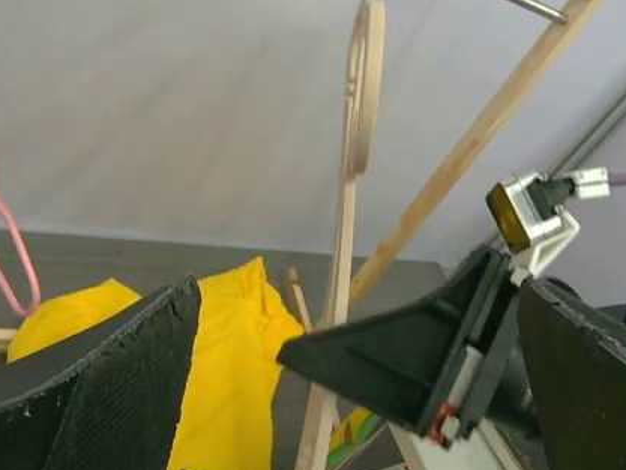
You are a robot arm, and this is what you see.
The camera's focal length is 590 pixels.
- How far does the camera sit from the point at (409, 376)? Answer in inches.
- ~11.4 inches
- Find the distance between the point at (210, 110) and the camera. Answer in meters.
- ~0.744 meters
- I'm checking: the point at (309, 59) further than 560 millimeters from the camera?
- yes
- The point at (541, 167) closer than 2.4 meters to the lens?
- yes
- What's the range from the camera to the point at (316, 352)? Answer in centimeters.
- ~30.5 centimeters
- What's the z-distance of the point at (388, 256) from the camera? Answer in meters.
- ~0.711 meters
